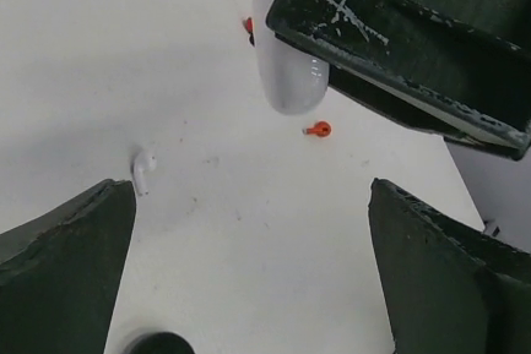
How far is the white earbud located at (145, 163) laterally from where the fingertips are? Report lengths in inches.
2.9in to the left
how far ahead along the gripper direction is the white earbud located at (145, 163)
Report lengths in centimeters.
about 11.9cm
